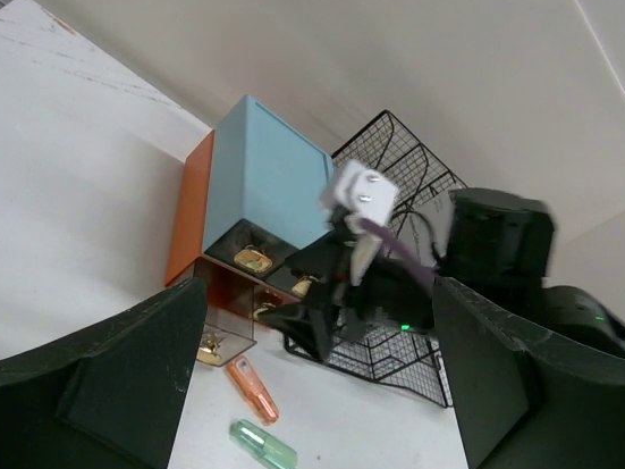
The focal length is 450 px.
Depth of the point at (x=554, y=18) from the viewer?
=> 26.4 inches.
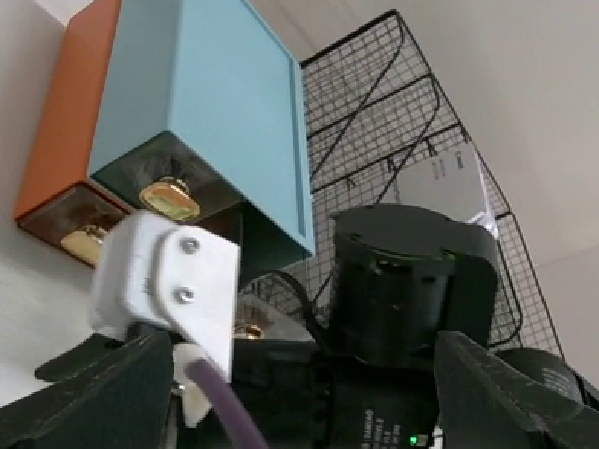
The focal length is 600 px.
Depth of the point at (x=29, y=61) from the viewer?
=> 19.7 inches.
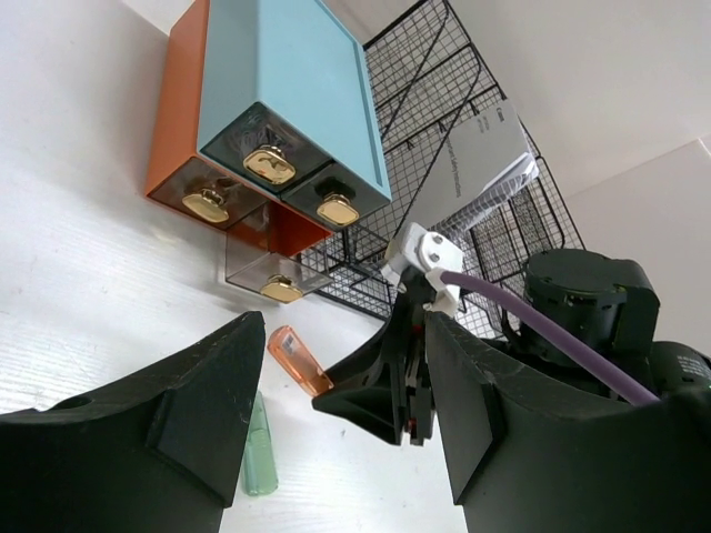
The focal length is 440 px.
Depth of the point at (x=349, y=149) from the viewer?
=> 14.7 inches.
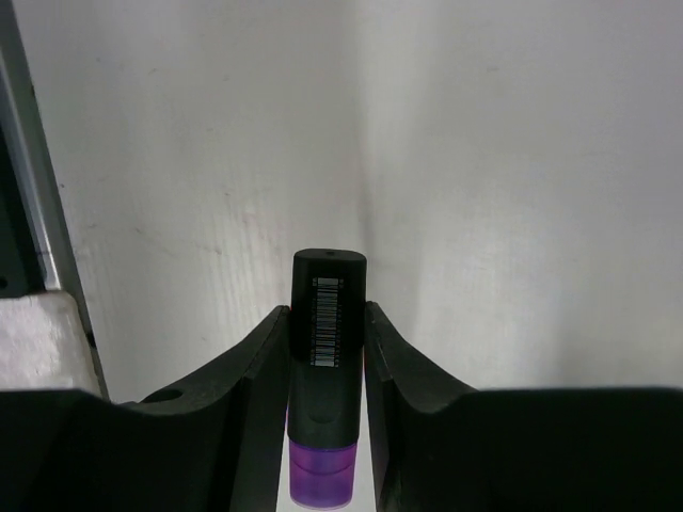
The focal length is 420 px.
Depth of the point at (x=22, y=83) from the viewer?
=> 7.7 inches.
